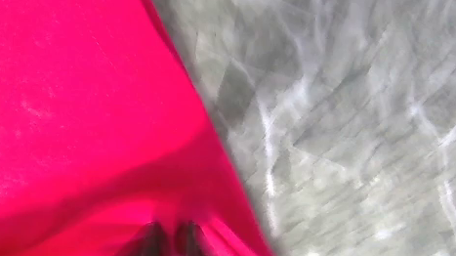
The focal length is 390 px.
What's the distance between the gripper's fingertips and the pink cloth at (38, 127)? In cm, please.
7 cm
